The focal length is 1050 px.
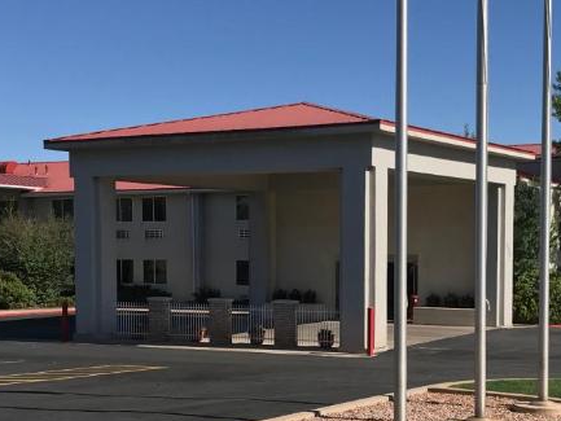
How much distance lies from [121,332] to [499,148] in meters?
13.2

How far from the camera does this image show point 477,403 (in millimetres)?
13491

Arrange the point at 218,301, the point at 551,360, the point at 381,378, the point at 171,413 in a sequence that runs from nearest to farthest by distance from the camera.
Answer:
the point at 171,413 < the point at 381,378 < the point at 551,360 < the point at 218,301

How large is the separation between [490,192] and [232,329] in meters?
10.5

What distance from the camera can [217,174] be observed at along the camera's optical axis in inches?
1235

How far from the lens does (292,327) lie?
28945mm

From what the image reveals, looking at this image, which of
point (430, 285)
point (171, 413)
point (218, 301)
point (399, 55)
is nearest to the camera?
point (399, 55)

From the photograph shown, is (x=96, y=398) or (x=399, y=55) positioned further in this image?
(x=96, y=398)

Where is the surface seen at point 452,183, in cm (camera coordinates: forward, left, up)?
(3641, -597, 93)

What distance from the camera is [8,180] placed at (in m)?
55.7

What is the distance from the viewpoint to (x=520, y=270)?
1552 inches

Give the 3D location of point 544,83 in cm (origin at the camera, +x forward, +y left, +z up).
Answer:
(1468, -368, 176)

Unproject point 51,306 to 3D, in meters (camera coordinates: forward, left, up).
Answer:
(49.77, 10.72, -4.52)

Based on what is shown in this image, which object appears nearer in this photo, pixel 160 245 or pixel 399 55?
pixel 399 55

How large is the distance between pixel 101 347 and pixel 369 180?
8.77 meters

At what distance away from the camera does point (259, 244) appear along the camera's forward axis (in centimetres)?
4110

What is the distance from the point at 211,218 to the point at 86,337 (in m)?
16.9

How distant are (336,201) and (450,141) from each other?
1086cm

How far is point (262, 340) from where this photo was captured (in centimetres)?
3006

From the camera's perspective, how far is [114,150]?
31727 millimetres

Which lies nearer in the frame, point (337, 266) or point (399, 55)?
point (399, 55)

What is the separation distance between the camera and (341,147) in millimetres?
28346

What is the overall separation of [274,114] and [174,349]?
793cm
